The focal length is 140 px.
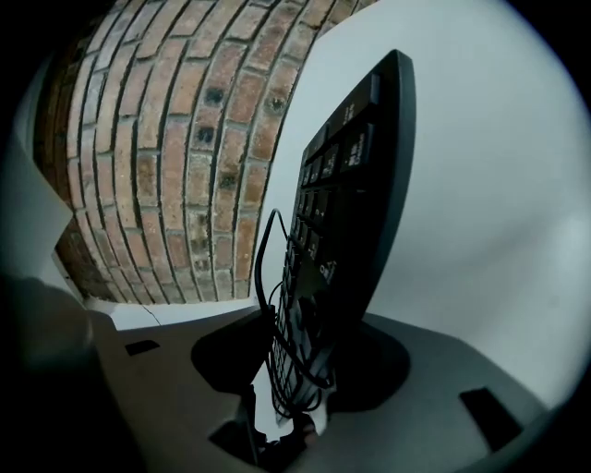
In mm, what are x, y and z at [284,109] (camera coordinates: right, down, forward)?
(-27, -253, 223)

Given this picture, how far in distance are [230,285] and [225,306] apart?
0.316ft

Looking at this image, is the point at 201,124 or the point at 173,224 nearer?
the point at 201,124

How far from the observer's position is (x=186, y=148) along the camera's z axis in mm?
191

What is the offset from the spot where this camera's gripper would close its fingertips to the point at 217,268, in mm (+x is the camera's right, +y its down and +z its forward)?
(-218, 38, 245)

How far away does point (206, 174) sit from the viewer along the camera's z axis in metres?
0.23

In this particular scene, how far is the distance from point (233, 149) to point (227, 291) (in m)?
0.41

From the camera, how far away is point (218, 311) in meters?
0.40

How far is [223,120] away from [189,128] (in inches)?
2.54

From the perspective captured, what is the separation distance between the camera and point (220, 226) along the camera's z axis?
0.982ft

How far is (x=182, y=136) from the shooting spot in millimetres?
177

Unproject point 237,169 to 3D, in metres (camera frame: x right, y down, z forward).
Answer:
(-0.123, -0.134, 0.254)

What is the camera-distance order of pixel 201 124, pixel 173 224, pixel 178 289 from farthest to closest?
pixel 178 289 → pixel 173 224 → pixel 201 124

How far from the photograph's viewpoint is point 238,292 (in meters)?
0.43

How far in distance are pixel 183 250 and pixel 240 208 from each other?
0.18 metres

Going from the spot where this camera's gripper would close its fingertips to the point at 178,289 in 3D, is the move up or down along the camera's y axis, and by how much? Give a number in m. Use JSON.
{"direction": "down", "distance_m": 0.109}

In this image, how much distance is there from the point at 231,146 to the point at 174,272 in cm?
34.5

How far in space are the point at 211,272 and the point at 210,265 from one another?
28mm

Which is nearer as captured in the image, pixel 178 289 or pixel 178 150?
pixel 178 150

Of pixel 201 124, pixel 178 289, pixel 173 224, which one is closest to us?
pixel 201 124

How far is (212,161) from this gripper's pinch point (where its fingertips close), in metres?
0.28

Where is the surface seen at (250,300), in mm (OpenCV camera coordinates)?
(-175, 239, 471)

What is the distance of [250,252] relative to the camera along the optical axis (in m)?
0.37

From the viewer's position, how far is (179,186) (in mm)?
218

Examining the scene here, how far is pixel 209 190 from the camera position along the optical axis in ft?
0.82

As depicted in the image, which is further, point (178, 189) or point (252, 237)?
point (252, 237)
